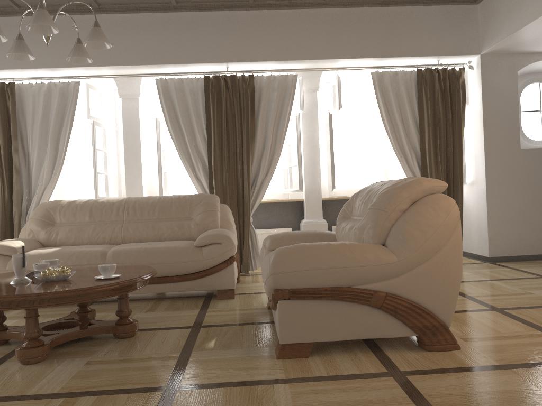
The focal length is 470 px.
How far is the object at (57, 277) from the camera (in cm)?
275.3
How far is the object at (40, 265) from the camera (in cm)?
292.0
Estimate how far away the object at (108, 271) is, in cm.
273.9
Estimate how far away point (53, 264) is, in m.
3.126
